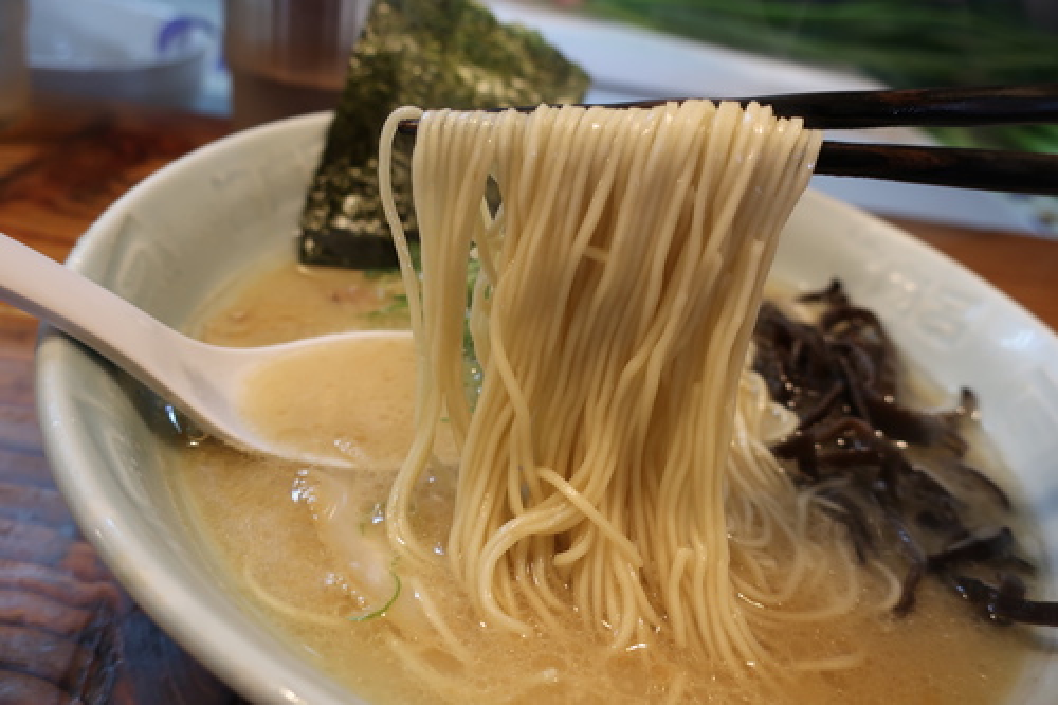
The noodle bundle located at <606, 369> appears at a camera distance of 26.1 centimeters.
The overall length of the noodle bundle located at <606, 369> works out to 11.0 centimeters.
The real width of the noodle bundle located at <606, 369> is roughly 6.7 centimeters.
